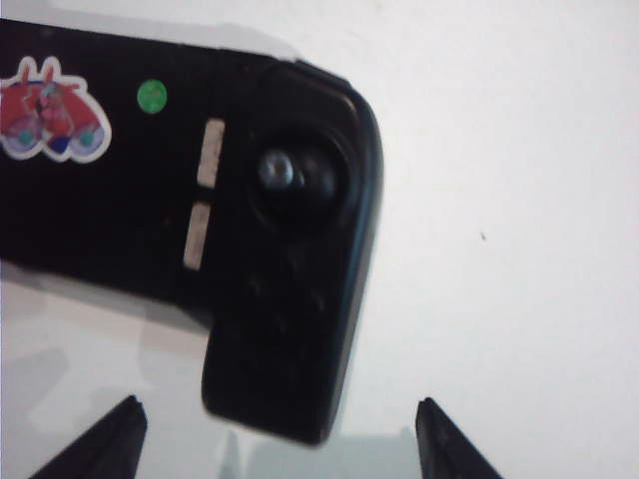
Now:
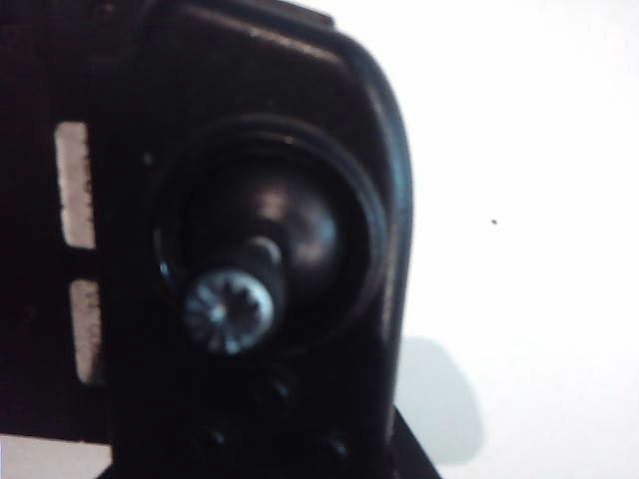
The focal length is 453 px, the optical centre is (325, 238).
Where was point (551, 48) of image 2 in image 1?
[536, 120]
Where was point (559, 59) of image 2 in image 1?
[540, 127]
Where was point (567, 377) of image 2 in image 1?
[530, 348]
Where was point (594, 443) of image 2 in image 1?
[547, 406]
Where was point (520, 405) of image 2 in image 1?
[494, 365]
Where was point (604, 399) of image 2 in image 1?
[556, 370]
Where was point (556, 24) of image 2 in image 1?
[540, 106]
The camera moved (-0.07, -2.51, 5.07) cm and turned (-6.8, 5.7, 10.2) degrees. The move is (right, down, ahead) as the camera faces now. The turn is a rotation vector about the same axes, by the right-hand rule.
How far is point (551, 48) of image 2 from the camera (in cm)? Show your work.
Match in image 1: (536, 120)
Lens distortion: small
With the camera's turn undone = (536, 120) rotated by (6.8, -5.7, -10.2) degrees = (463, 34)
Parallax in x = 463 − 551 = -88 px
Pixels from centre = 463 − 325 = 138 px
Depth = (focal length × move right − pixels from centre × move ahead) / parallax = (453 × (-0.07) − 138 × 5.07) / (-88) = (-31.71 − 699.66) / (-88) = -731.37 / (-88) = 8.3 cm
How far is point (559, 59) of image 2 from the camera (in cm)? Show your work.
Match in image 1: (540, 127)
Lens distortion: small
With the camera's turn undone = (540, 127) rotated by (6.8, -5.7, -10.2) degrees = (467, 41)
Parallax in x = 467 − 559 = -92 px
Pixels from centre = 467 − 325 = 142 px
Depth = (focal length × move right − pixels from centre × move ahead) / parallax = (453 × (-0.07) − 142 × 5.07) / (-92) = (-31.71 − 719.94) / (-92) = -751.65 / (-92) = 8.2 cm
